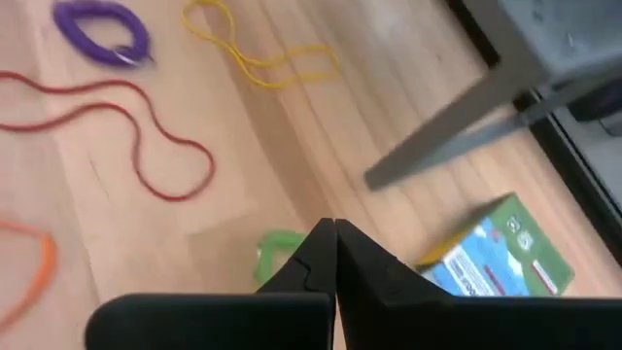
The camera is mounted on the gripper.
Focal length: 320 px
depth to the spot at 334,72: 10.2 in
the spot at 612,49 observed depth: 5.0 in
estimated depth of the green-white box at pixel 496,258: 8.1 in
